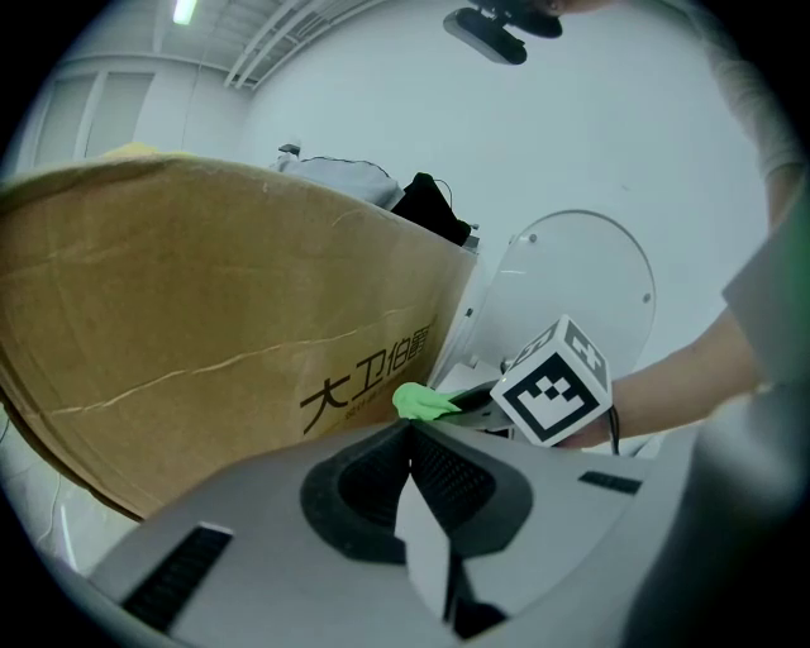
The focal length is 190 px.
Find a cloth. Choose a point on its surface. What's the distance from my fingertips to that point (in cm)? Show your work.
Where the fingertips would meet: pixel (418, 412), depth ≈ 11.0 cm
Cloth: pixel (418, 401), depth ≈ 22.7 cm
Ahead = object depth − fingertip depth = 22.7 − 11.0 = 11.7 cm
Right of the fingertips ≈ 0.8 cm
Down from the fingertips ≈ 4.3 cm
Total distance = √(ahead² + right² + down²) = √(11.7² + 0.8² + 4.3²) = 12.5 cm
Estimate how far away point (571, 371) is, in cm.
10.2
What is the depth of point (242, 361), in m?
0.114
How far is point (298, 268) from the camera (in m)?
0.122
